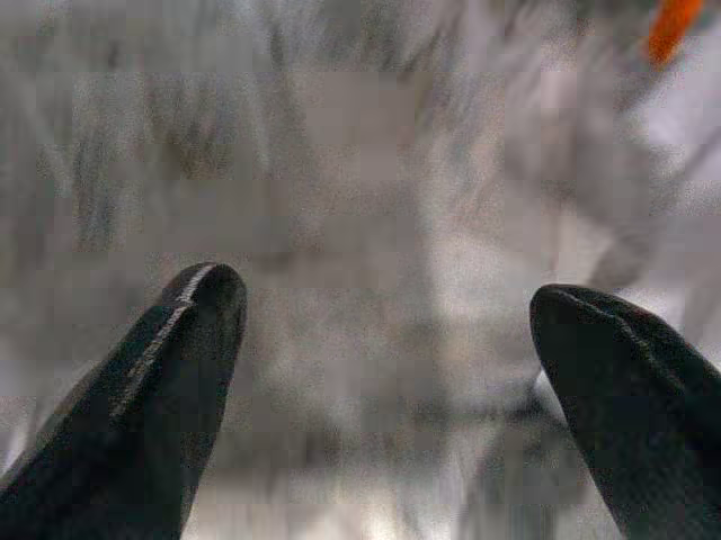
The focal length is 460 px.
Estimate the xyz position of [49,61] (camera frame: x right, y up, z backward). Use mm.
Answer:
(-726, 485, -1043)

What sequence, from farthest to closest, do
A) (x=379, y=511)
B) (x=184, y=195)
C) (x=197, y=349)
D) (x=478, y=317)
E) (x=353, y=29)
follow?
(x=353, y=29) → (x=184, y=195) → (x=478, y=317) → (x=379, y=511) → (x=197, y=349)

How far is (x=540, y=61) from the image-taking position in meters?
0.919

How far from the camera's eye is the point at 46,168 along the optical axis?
0.906 metres

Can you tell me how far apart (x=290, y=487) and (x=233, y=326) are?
0.597 meters

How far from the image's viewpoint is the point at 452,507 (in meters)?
0.588

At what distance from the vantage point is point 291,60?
981mm

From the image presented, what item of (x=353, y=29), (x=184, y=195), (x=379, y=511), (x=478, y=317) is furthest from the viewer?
(x=353, y=29)

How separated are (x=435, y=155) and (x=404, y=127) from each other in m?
0.089

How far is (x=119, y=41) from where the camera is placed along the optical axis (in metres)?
1.060

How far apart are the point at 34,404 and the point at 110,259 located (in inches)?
10.68

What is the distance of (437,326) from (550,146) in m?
0.418

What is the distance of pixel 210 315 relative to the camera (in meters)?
0.077

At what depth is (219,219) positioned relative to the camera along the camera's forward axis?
0.834 meters

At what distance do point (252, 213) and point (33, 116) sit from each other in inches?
22.24

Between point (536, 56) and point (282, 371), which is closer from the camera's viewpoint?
point (282, 371)

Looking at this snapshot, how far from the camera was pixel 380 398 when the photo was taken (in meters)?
0.656

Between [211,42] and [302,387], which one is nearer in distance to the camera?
[302,387]

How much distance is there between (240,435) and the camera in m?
0.649

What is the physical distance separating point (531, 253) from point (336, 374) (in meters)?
0.373

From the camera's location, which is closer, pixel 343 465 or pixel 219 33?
pixel 343 465

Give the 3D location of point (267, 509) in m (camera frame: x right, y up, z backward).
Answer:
(-0.127, -0.320, -0.604)

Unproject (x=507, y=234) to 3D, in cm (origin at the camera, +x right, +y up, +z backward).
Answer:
(24.5, 6.1, -76.8)
